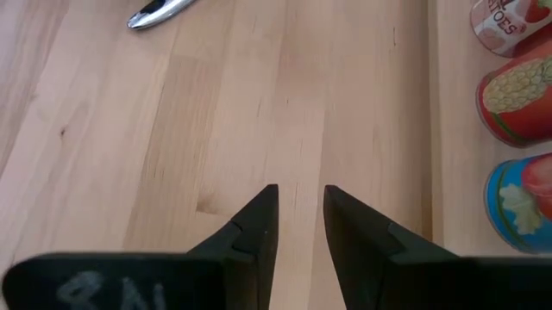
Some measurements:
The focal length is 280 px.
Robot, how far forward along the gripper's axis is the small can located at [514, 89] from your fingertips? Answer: 98 mm
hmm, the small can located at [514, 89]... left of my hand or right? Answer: right
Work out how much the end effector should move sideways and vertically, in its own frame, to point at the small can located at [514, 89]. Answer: right: 153 mm, up: 31 mm
